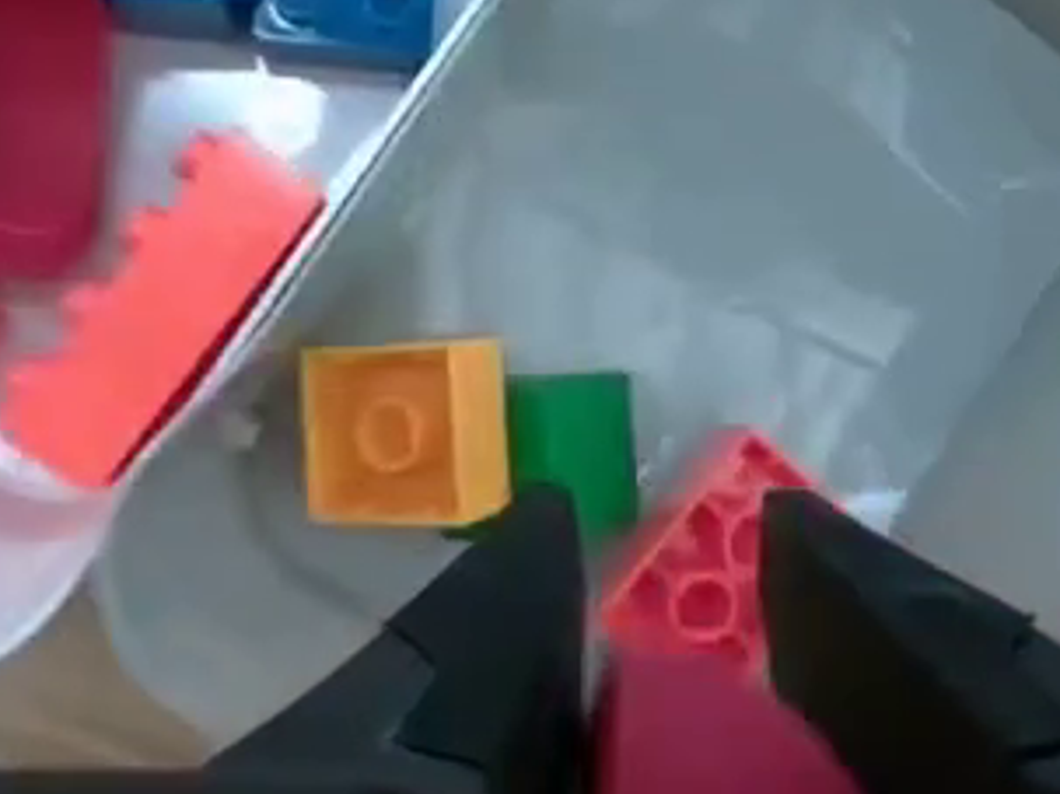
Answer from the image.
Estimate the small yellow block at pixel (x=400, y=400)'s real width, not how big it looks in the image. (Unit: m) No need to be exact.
Best guess: 0.04 m.

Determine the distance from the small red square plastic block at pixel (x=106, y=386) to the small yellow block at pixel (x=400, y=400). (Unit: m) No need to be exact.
About 0.05 m apart.

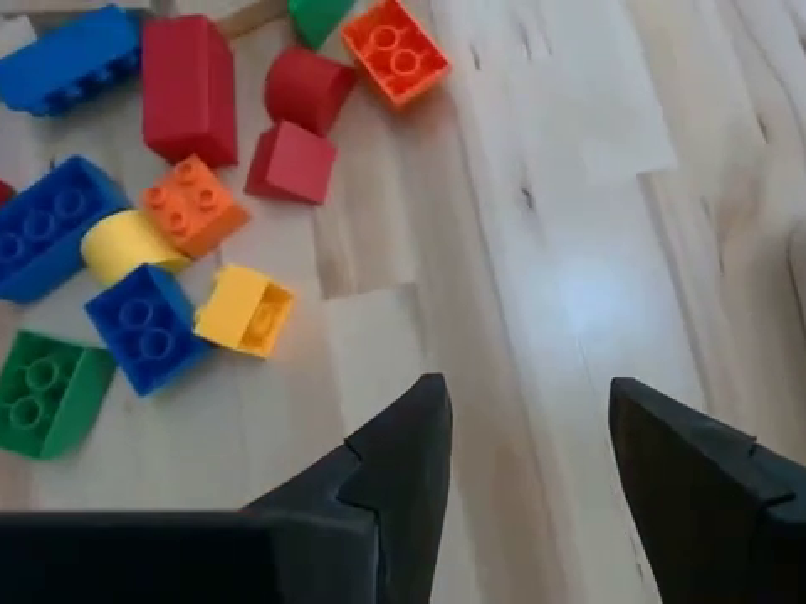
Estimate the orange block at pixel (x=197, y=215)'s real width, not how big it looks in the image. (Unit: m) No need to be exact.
Best guess: 0.03 m.

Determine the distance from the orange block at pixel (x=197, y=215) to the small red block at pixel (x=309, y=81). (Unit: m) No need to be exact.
About 0.08 m apart.

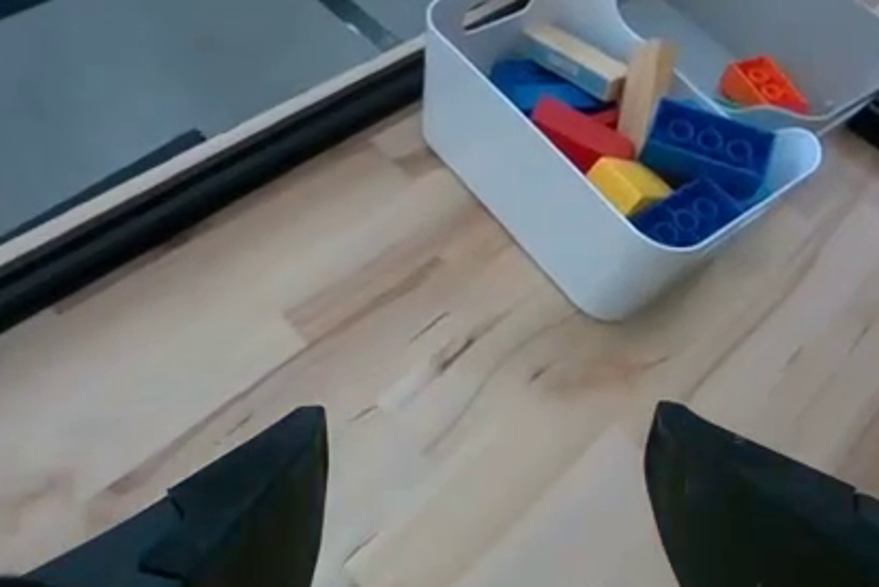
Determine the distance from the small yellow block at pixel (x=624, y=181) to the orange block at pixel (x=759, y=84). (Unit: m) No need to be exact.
About 0.21 m apart.

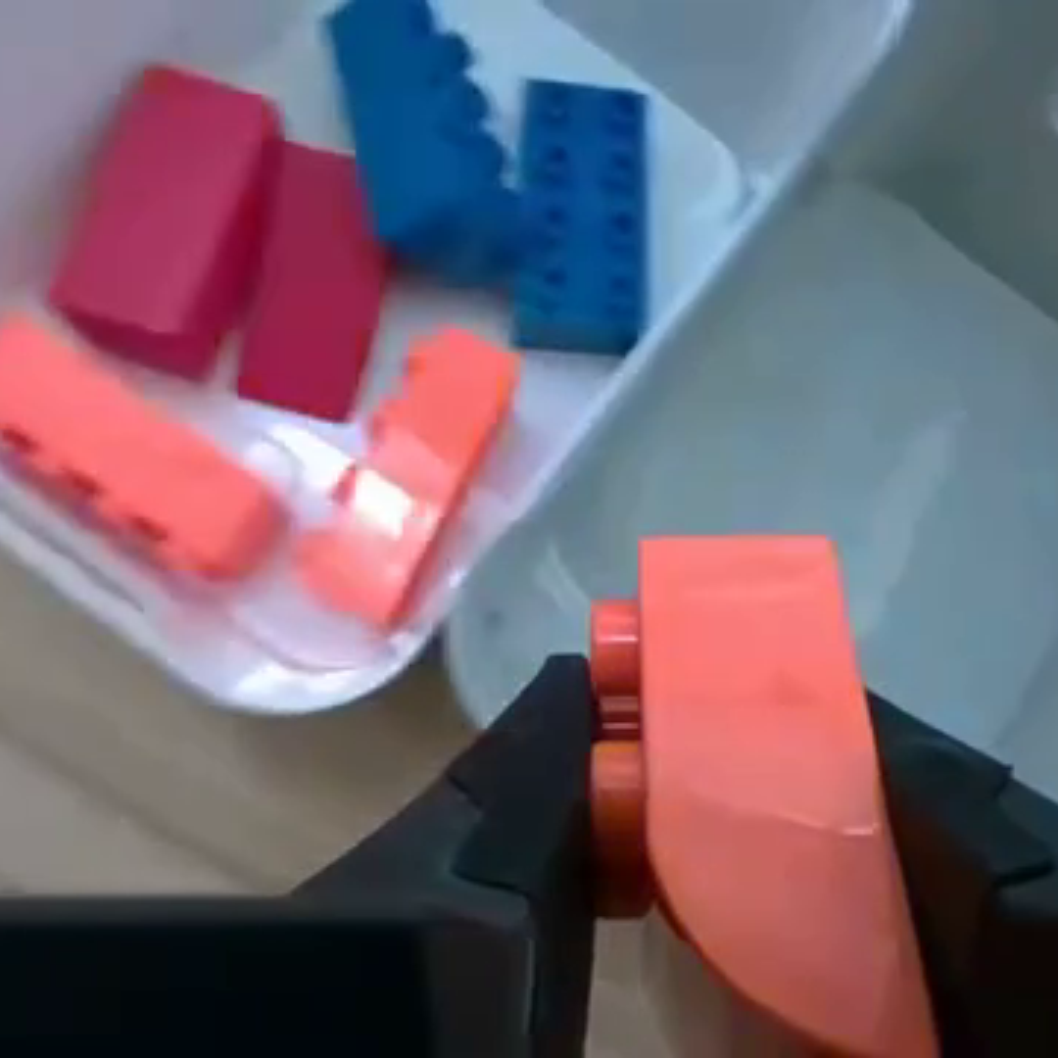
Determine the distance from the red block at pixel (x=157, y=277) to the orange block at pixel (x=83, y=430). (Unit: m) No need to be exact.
About 0.04 m apart.

